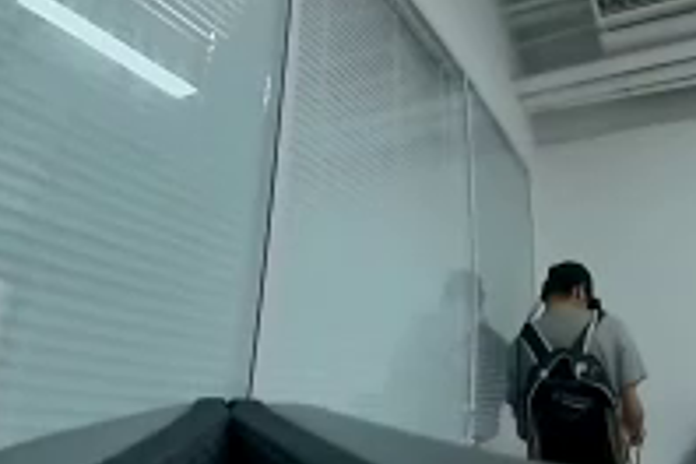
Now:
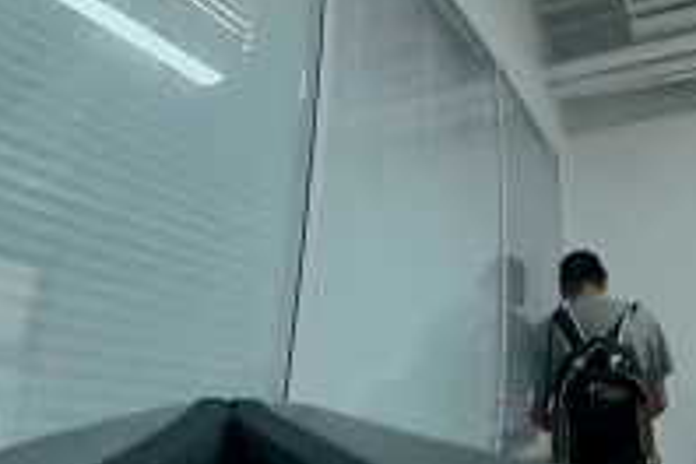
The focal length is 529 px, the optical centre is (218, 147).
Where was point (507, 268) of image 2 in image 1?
[473, 280]
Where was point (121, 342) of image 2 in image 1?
[87, 356]
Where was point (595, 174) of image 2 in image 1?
[566, 185]
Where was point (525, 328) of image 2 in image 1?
[495, 339]
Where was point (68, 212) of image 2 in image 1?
[33, 225]
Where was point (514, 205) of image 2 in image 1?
[484, 217]
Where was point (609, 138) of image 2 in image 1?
[581, 150]
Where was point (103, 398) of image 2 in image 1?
[69, 413]
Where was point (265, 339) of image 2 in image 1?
[229, 354]
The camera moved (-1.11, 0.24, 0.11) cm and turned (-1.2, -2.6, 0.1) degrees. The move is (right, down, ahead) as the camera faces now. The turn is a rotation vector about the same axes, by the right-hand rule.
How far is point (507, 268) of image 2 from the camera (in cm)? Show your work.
Same point in image 1: (473, 280)
Lens distortion: too large to triangulate
Estimated depth ≈ 152.5 cm
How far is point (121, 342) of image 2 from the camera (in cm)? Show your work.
Same point in image 1: (87, 356)
Lens distortion: too large to triangulate
Estimated depth ≈ 57.5 cm
